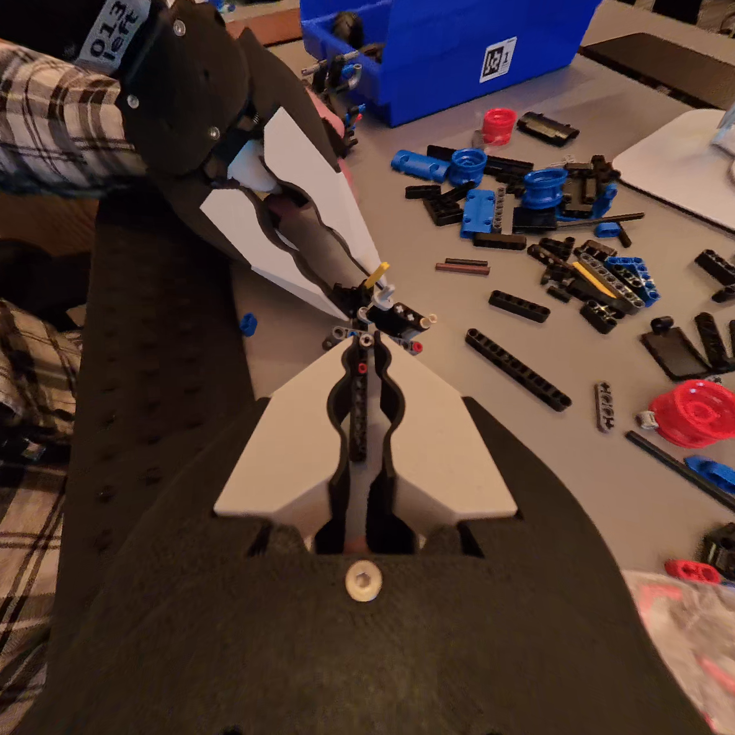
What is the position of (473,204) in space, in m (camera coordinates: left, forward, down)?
(-0.090, 0.261, -0.138)

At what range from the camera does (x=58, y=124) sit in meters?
0.23

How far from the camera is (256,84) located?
151 mm

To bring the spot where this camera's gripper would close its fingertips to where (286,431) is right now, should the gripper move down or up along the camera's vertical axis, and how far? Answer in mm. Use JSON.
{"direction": "down", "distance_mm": 32}

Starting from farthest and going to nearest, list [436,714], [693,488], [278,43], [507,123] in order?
[278,43]
[507,123]
[693,488]
[436,714]

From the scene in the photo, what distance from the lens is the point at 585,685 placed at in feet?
0.13

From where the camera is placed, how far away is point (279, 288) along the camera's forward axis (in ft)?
0.79

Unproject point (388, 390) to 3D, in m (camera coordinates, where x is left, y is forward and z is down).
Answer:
(-0.007, 0.105, 0.008)

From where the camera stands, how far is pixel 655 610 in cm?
13.0

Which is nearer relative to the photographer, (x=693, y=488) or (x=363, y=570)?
(x=363, y=570)

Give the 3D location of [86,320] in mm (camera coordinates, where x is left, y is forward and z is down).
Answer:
(191, 210, -32)

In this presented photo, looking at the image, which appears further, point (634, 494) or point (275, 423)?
point (634, 494)

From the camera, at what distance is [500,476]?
7.1cm

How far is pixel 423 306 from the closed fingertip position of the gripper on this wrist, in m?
0.09

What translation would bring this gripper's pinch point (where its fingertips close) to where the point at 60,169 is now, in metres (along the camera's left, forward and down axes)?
(0.252, 0.100, -0.148)

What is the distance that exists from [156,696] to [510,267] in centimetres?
26.5

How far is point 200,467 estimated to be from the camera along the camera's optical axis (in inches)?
2.85

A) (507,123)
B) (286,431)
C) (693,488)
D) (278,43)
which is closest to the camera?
(286,431)

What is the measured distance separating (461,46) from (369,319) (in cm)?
34.0

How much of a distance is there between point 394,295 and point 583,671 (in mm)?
210

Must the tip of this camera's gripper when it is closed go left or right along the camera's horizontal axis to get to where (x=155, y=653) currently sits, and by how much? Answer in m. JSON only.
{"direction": "left", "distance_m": 0.029}

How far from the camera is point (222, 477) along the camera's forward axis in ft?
0.23

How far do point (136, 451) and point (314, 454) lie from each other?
14.0cm

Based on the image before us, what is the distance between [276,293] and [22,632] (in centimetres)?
23.1

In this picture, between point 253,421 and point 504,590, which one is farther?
point 253,421

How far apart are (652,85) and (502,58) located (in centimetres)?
19.2

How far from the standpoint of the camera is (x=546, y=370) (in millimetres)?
190
